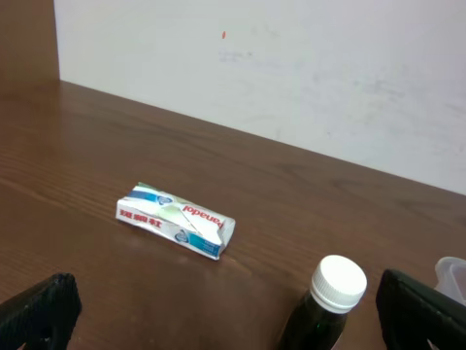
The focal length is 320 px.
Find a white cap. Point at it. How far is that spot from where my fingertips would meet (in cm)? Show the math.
Where the fingertips would meet: at (217, 287), depth ≈ 9.5 cm
White cap: at (338, 281), depth ≈ 18.3 cm
Ahead = object depth - fingertip depth = 18.3 - 9.5 = 8.8 cm
Right of the fingertips ≈ 6.9 cm
Down from the fingertips ≈ 2.8 cm
Distance = √(ahead² + right² + down²) = √(8.8² + 6.9² + 2.8²) = 11.5 cm
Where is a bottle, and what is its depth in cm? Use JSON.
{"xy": [316, 321], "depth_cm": 19.1}
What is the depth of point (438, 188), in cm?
56.5
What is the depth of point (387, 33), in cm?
47.9
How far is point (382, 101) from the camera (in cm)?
52.5
